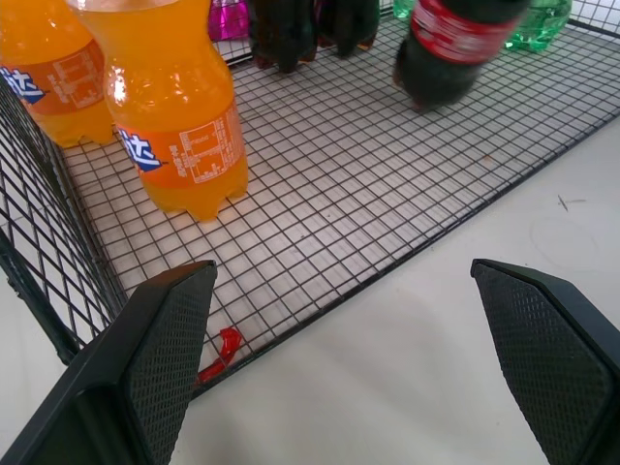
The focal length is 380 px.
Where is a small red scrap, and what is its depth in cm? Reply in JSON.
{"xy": [222, 350], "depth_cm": 17.8}
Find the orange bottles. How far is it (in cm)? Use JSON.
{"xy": [180, 112], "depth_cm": 17.7}
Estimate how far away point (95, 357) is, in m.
0.062
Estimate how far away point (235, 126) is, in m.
0.207
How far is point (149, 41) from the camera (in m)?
0.156
